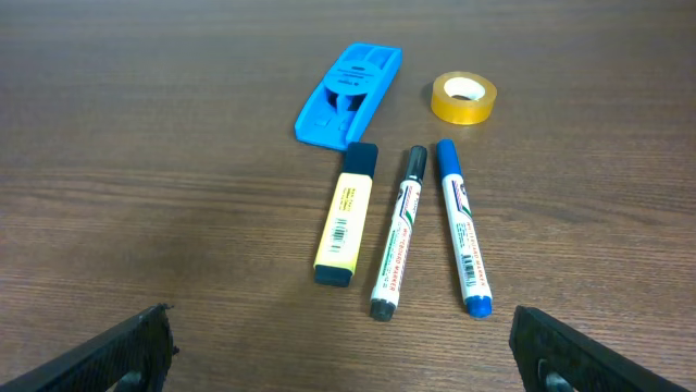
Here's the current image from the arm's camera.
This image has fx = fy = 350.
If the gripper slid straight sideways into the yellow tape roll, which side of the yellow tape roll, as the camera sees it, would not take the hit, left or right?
right

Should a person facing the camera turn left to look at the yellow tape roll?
yes

